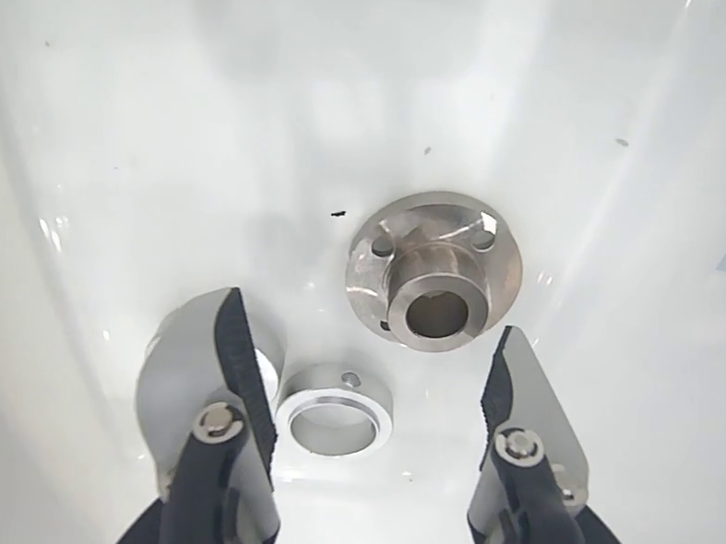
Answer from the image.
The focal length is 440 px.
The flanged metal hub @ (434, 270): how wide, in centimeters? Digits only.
5.5
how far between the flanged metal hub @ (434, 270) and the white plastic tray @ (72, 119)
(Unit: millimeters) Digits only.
108
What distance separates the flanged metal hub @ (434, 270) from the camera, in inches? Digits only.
4.8
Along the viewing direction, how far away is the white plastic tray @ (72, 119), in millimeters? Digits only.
116
